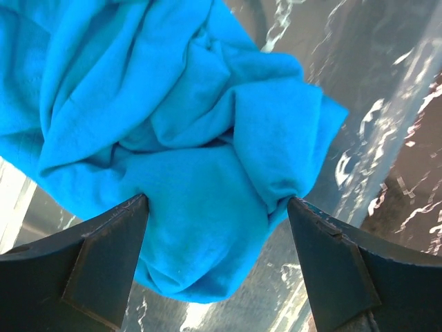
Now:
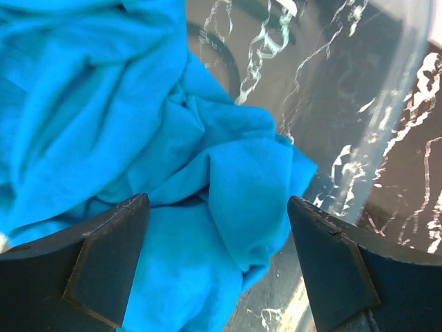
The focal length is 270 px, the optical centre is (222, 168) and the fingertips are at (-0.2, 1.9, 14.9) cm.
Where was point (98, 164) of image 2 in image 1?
[122, 109]
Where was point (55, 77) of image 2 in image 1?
[78, 16]
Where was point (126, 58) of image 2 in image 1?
out of view
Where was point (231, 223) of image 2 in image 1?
[256, 159]
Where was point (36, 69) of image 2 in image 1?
[58, 8]
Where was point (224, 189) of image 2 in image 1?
[249, 127]
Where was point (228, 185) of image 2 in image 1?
[253, 122]
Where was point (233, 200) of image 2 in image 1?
[259, 138]
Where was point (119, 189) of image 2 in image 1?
[142, 137]
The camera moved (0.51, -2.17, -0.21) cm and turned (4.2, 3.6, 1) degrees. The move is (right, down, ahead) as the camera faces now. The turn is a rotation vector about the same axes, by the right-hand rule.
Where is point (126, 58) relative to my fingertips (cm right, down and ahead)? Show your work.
Same point in image 1: out of view, so can't triangulate
Estimated depth: about 15.8 cm
Right of the camera = (x - centre x) * depth / focal length = (126 - 222) * 15.8 / 270 = -5.6 cm
Down from the camera = (y - centre y) * depth / focal length = (58 - 168) * 15.8 / 270 = -6.4 cm
Offset = (right, down, depth) - fingertips = (-5.6, -6.4, 15.8) - (-0.2, 1.9, 14.9) = (-5.4, -8.3, 0.9) cm
Between the fingers? no
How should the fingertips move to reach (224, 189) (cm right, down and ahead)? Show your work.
Same point in image 1: (249, 127)
Lens distortion: small
Without the rotation = (249, 127) rotated by (-4.2, -3.6, -1) degrees = (231, 147)
Disparity in y = 147 - 189 = -42 px
Pixels from centre = 147 - 168 = -21 px
Depth = (focal length * move down - pixels from centre * move ahead) / disparity = (270 * (-2.17) - (-21) * (-0.21)) / (-42) = (-585.9 - 4.41) / (-42) = -590.31 / (-42) = 14.1 cm
Right of the camera = (x - centre x) * depth / focal length = (224 - 222) * 14.1 / 270 = 0.1 cm
Down from the camera = (y - centre y) * depth / focal length = (189 - 168) * 14.1 / 270 = 1.1 cm
Offset = (right, down, depth) - fingertips = (0.1, 1.1, 14.1) - (-0.2, 1.9, 14.9) = (0.3, -0.8, -0.8) cm
Between the fingers? maybe
